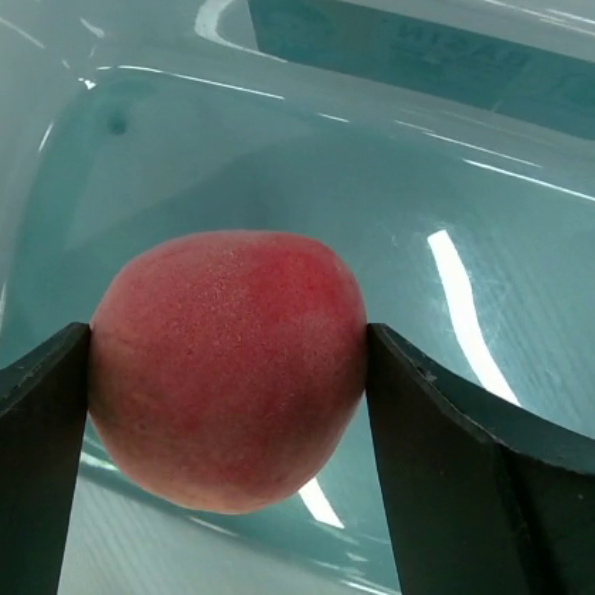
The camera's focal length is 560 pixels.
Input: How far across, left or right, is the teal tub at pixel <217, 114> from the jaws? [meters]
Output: It comes to 0.008 m left.
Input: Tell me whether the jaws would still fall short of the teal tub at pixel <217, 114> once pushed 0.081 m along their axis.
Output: Yes.
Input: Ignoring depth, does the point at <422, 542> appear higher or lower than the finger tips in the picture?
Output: The point at <422, 542> is lower in the picture.
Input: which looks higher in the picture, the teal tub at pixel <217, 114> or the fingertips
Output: The teal tub at pixel <217, 114> is higher in the picture.
